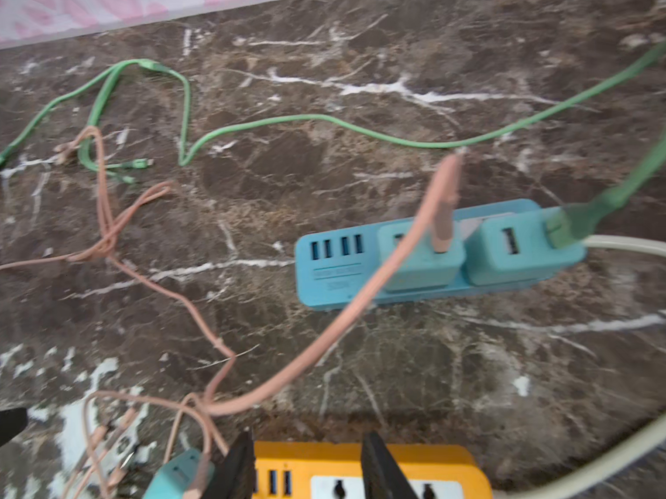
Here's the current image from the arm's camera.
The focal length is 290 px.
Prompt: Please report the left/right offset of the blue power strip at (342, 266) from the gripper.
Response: 2.4 cm right

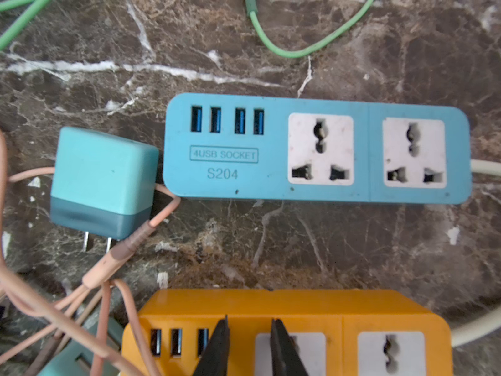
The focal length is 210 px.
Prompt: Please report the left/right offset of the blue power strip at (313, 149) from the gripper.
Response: 3.2 cm right

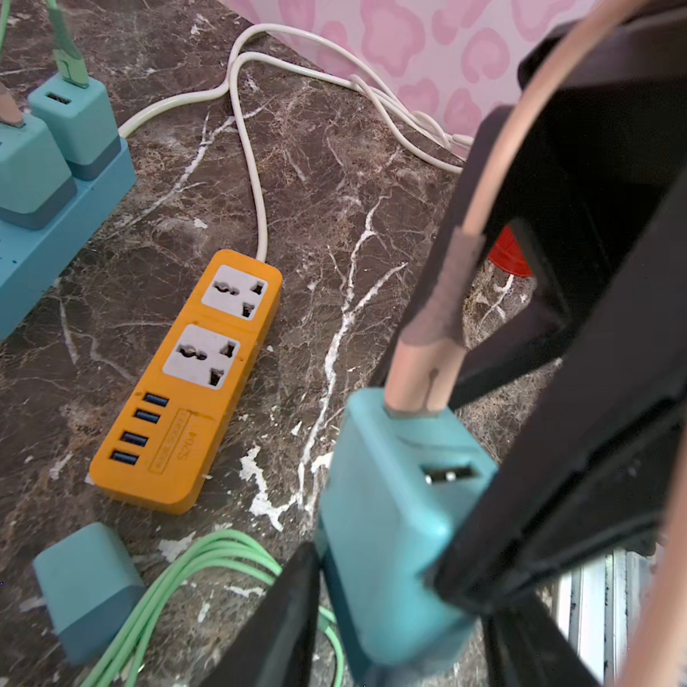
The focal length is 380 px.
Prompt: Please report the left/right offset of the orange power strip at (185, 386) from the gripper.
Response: 12.6 cm left

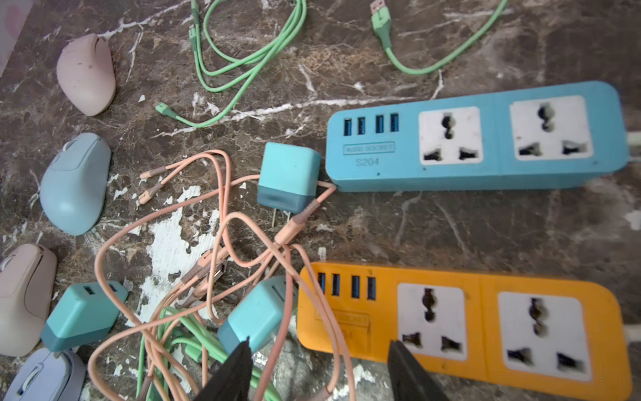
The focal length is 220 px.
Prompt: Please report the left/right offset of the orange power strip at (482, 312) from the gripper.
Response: 8.6 cm right

